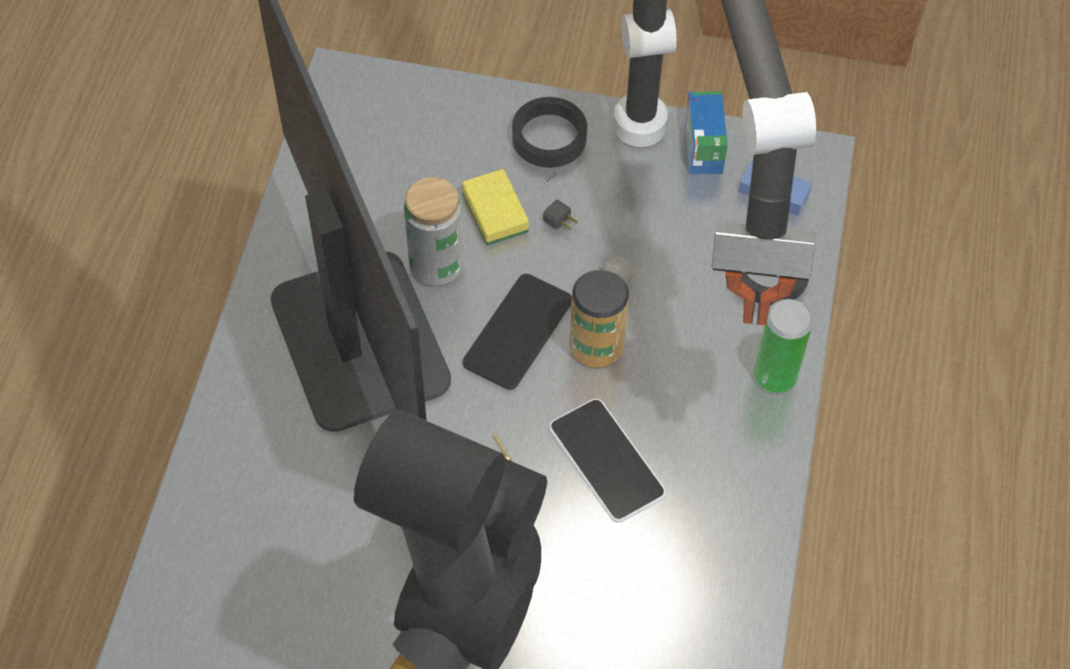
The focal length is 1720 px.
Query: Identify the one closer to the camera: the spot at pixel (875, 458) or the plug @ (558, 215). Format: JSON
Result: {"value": "plug @ (558, 215)"}
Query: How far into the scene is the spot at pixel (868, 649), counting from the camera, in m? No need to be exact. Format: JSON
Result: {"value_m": 2.9}
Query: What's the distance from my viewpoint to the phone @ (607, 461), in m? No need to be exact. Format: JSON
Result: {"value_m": 2.0}
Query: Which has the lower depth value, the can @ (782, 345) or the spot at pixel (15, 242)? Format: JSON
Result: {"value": "can @ (782, 345)"}
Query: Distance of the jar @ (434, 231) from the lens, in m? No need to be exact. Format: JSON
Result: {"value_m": 2.0}
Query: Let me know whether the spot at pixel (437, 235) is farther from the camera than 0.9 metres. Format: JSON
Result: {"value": true}
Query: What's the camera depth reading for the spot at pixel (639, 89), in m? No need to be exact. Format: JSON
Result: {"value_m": 2.2}
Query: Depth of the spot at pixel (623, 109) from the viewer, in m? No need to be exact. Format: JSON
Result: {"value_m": 2.2}
